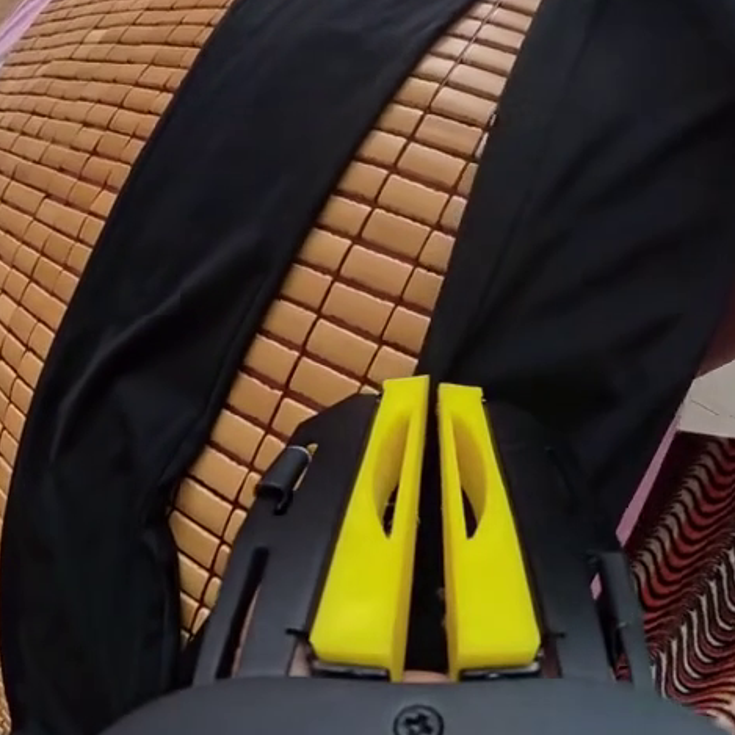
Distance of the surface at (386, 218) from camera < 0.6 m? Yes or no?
yes
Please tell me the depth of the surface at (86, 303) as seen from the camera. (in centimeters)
29.5 cm
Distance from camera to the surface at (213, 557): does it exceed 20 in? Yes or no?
no
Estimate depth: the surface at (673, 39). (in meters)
0.218 m
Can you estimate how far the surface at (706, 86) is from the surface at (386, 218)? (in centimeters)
25.2 cm
